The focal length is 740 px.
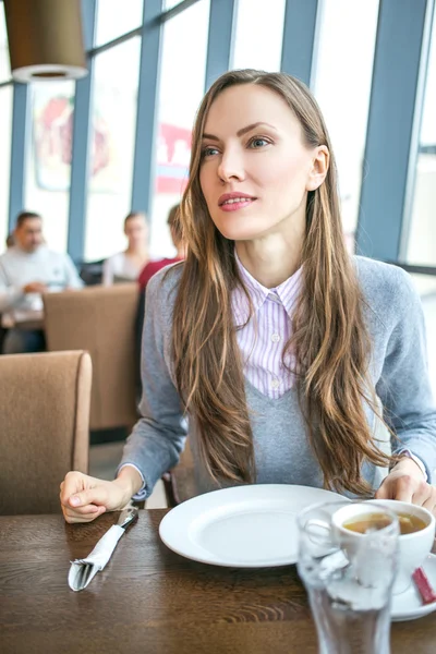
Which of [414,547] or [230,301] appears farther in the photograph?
[230,301]

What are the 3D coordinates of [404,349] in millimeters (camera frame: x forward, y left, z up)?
(1312, -331, -40)

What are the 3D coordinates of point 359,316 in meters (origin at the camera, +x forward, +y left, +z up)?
(1.27, -0.24, 0.02)

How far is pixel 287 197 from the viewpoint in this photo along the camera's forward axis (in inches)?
47.5

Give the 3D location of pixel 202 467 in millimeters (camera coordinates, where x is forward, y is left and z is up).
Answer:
(1360, 29, -257)

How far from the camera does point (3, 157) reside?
977 centimetres

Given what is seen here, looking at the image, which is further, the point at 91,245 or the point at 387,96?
the point at 91,245

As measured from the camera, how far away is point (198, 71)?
627 centimetres

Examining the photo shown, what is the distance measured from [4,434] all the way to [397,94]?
3.01 m

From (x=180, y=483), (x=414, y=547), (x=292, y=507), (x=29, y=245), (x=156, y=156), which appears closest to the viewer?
(x=414, y=547)

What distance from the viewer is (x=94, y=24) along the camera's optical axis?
7949 millimetres

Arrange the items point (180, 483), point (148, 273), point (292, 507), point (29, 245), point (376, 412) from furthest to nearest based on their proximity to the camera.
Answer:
point (29, 245)
point (148, 273)
point (180, 483)
point (376, 412)
point (292, 507)

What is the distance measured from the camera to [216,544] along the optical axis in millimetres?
938

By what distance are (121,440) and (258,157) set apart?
10.1 feet

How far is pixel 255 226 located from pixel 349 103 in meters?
3.34

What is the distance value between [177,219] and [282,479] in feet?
1.69

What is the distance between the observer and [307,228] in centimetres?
133

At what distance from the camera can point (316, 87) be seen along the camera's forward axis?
14.8 ft

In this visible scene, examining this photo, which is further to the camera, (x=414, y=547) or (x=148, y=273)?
(x=148, y=273)

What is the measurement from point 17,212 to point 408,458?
904 cm

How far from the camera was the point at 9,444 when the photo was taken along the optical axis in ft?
4.89

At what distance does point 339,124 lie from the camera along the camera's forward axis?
14.2 ft

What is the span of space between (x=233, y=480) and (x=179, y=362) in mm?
227
